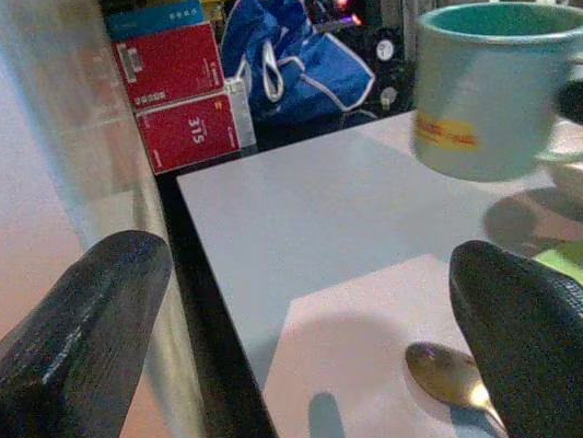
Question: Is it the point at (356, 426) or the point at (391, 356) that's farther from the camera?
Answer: the point at (391, 356)

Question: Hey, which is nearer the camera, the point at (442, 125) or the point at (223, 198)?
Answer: the point at (442, 125)

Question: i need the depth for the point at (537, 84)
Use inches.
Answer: 8.7 in

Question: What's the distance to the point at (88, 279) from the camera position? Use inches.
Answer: 2.9 in

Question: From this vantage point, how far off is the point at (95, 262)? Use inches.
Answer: 3.1 in

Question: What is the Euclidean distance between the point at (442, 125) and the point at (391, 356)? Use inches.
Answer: 5.9 in

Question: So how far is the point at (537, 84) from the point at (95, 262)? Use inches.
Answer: 8.8 in

